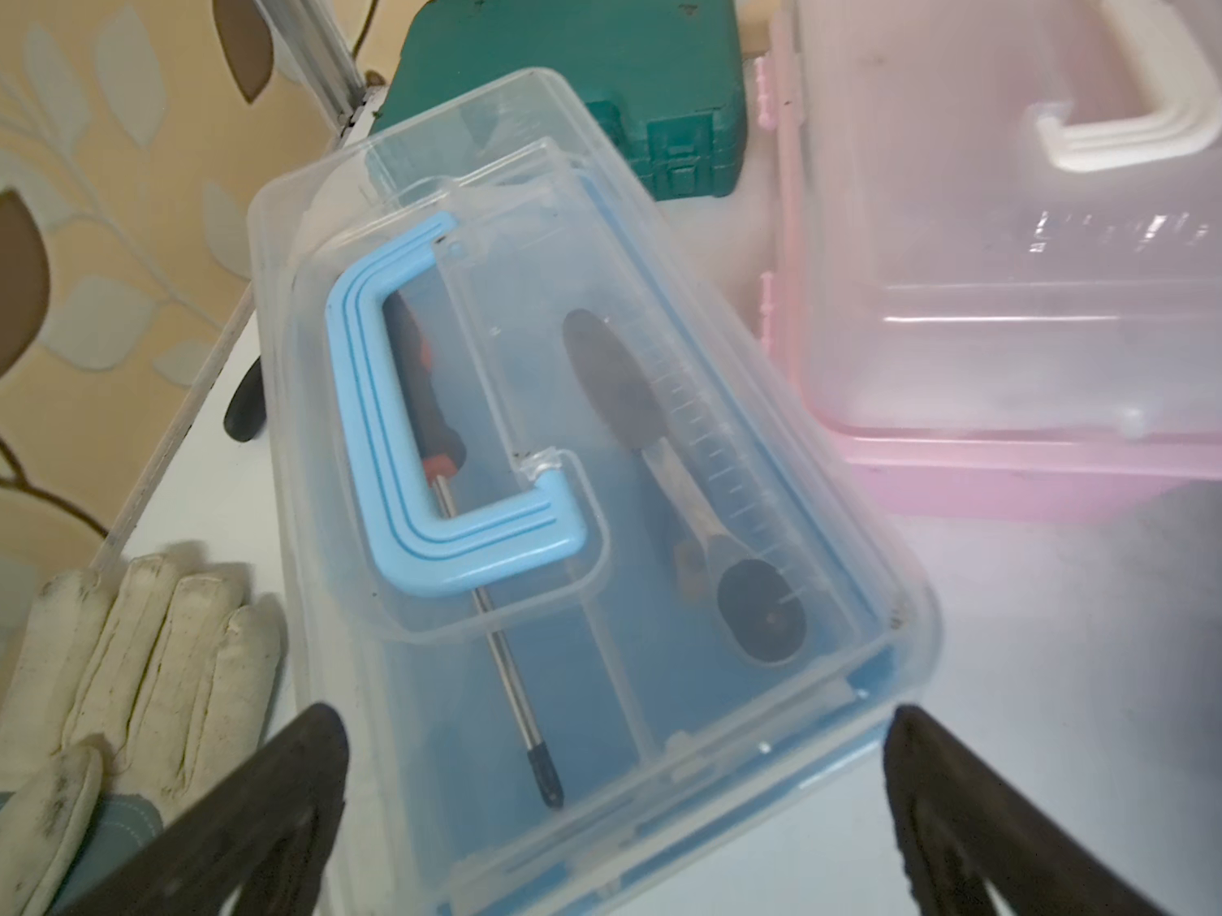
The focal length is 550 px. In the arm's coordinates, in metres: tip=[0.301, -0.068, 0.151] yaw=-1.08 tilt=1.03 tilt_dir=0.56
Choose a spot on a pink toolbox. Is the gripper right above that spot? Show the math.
Pink toolbox: pixel (1081, 291)
Going straight down, the gripper lands at: (654, 763)
Gap right in the image: about 0.128 m
Gap up in the image: about 0.101 m
Image right, in the arm's axes = (cos(yaw), sin(yaw)) = (cos(-1.08), sin(-1.08)) = (0.471, -0.882)
Image up, in the arm's axes = (-sin(yaw), cos(yaw)) = (0.882, 0.471)
Move = gap right * image right + gap up * image up = 0.128 * (0.471, -0.882) + 0.101 * (0.882, 0.471) = (0.149, -0.065) m
New position = tip + move = (0.301, -0.068) + (0.149, -0.065) = (0.450, -0.133) m
Distance to move = sqrt(0.149^2 + (-0.065)^2) = 0.163 m
Lined up (within 0.02 m)? 0.163 >= 0.02, so no
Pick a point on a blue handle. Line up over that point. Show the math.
Blue handle: pixel (436, 555)
Going straight down, the gripper lands at: (654, 763)
Gap right in the image: about -0.051 m
Gap up in the image: about 0.042 m
Image right, in the arm's axes = (cos(yaw), sin(yaw)) = (cos(-1.08), sin(-1.08)) = (0.471, -0.882)
Image up, in the arm's axes = (-sin(yaw), cos(yaw)) = (0.882, 0.471)
Move = gap right * image right + gap up * image up = -0.051 * (0.471, -0.882) + 0.042 * (0.882, 0.471) = (0.013, 0.065) m
New position = tip + move = (0.301, -0.068) + (0.013, 0.065) = (0.314, -0.003) m
Distance to move = sqrt(0.013^2 + 0.065^2) = 0.066 m
Lined up before the move (within 0.02 m)? 0.066 >= 0.02, so no
